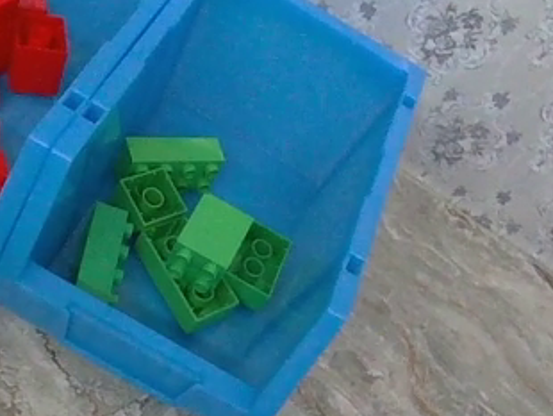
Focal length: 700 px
The surface at (543,120) sits 0.54 metres from the camera.
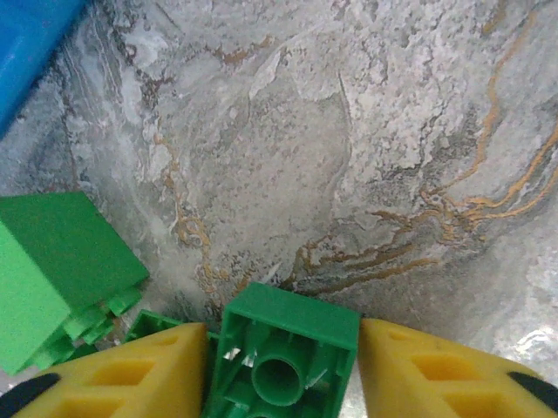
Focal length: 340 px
The surface at (398,289) sits 0.09 metres from the camera.
